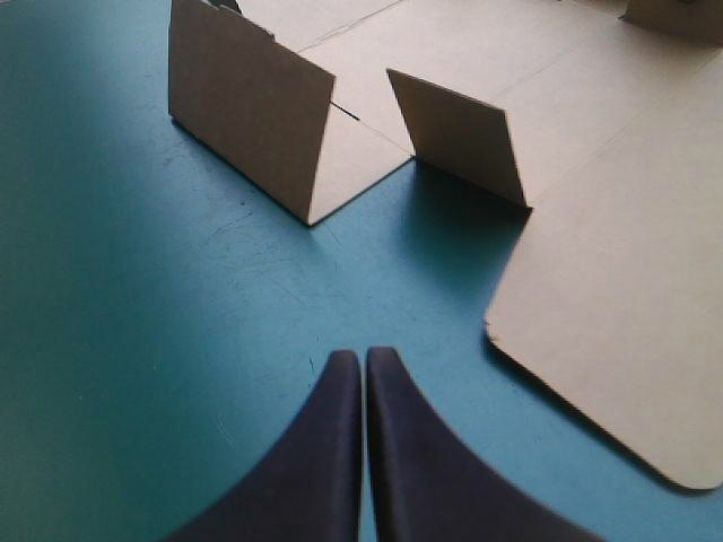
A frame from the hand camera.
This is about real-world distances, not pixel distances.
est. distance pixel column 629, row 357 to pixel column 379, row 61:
33.5 centimetres
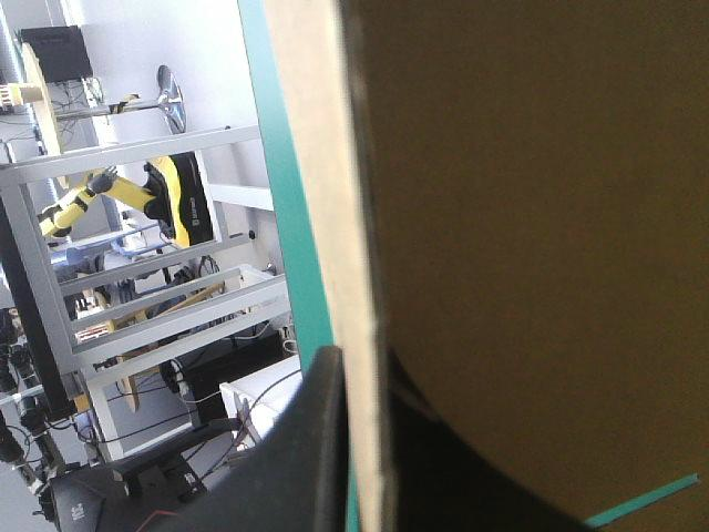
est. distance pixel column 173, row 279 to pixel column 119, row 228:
79.7 centimetres
